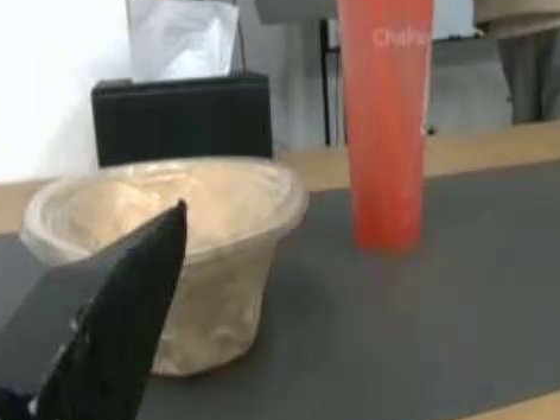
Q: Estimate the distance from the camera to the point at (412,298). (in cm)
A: 38.0 cm
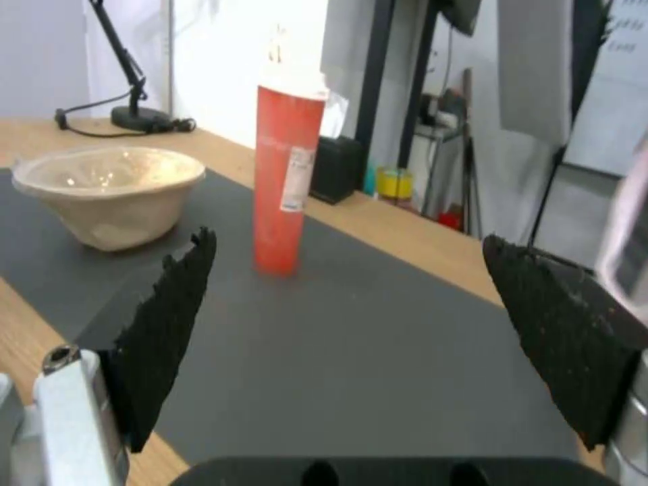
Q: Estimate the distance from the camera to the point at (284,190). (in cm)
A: 37.3 cm
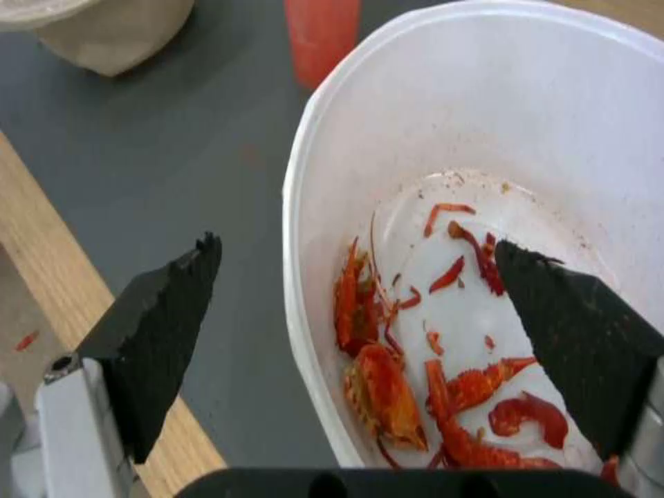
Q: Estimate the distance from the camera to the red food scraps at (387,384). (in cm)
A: 17.5 cm
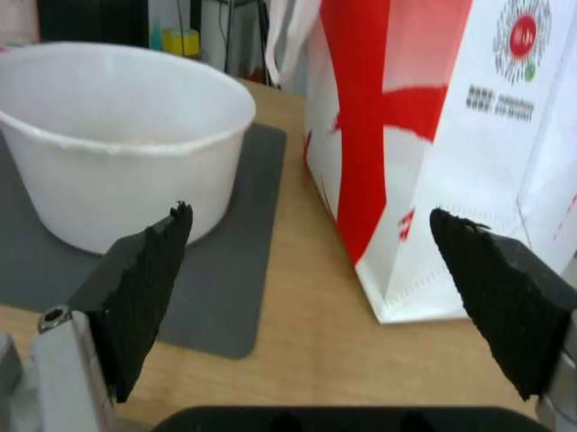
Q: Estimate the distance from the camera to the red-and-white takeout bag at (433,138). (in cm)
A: 19.8 cm
